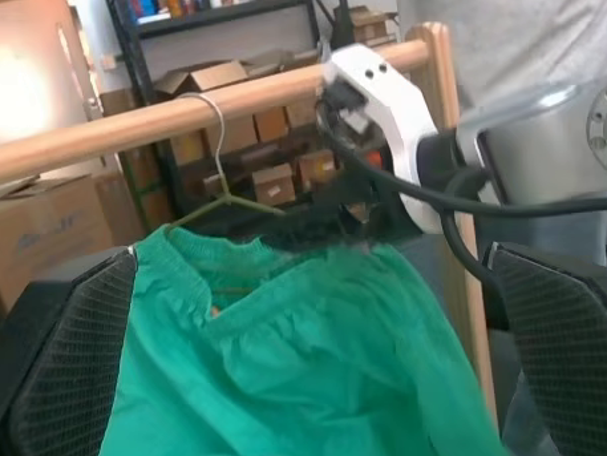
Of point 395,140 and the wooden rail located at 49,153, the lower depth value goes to point 395,140.
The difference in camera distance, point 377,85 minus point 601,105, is 6 centimeters.
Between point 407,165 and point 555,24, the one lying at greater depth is point 555,24.
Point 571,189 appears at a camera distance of 25 centimeters.
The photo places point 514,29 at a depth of 76 centimeters.
